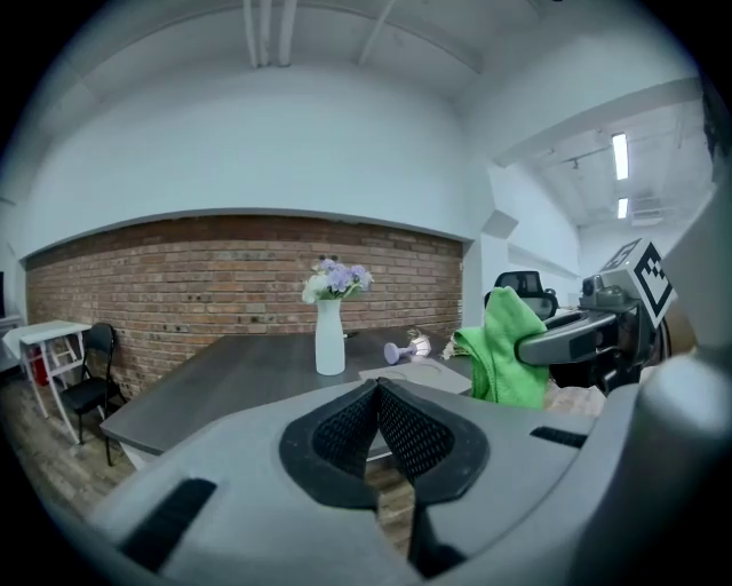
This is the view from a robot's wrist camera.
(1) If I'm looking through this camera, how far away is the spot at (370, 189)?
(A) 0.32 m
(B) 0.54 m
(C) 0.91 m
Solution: C
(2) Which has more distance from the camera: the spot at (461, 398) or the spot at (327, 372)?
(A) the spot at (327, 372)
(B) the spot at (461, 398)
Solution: A
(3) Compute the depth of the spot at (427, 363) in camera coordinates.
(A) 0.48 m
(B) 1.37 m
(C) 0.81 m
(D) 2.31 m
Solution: A
